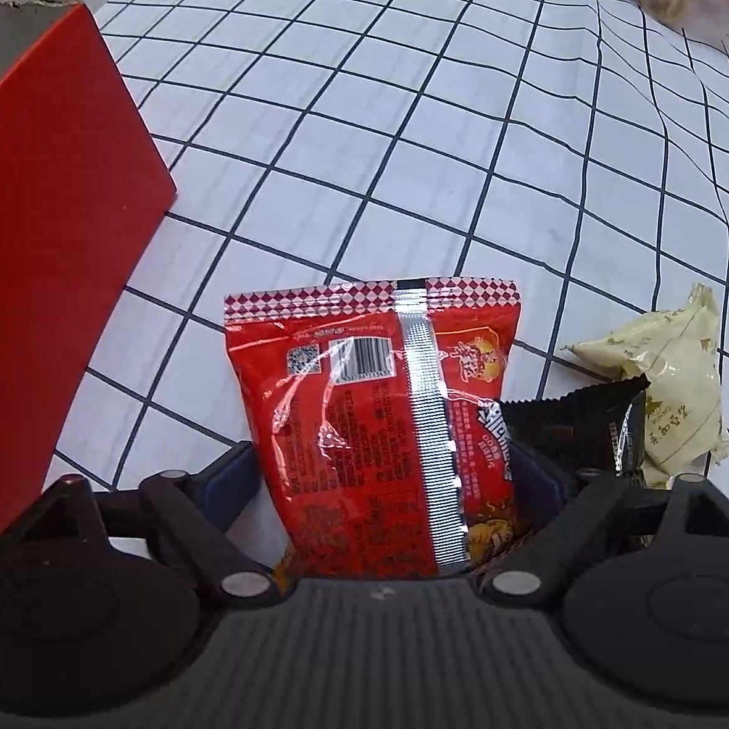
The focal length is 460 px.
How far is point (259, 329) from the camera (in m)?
0.136
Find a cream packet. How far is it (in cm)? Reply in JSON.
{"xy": [671, 384], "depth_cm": 13.2}
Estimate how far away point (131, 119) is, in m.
0.135
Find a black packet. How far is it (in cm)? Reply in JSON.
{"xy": [579, 427], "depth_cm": 12.5}
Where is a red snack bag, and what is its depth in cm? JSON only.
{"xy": [381, 421], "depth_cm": 12.7}
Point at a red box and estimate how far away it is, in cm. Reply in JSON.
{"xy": [17, 273], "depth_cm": 11.0}
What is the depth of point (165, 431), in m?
0.159
